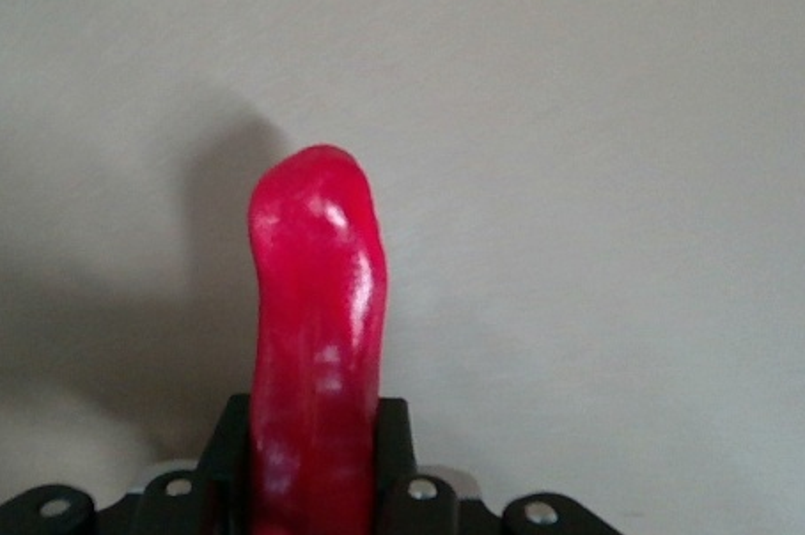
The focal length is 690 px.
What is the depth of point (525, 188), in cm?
18.9
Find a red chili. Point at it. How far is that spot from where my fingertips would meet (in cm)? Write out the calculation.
Where the fingertips would meet: at (317, 463), depth ≈ 16.4 cm
Red chili: at (312, 227), depth ≈ 12.5 cm
Ahead = object depth - fingertip depth = 12.5 - 16.4 = -3.9 cm
Right of the fingertips ≈ 0.2 cm
Down from the fingertips ≈ -5.8 cm
Total distance = √(ahead² + right² + down²) = √((-3.9)² + 0.2² + (-5.8)²) = 7.0 cm
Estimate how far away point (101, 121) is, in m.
0.151
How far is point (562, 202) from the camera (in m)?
0.194
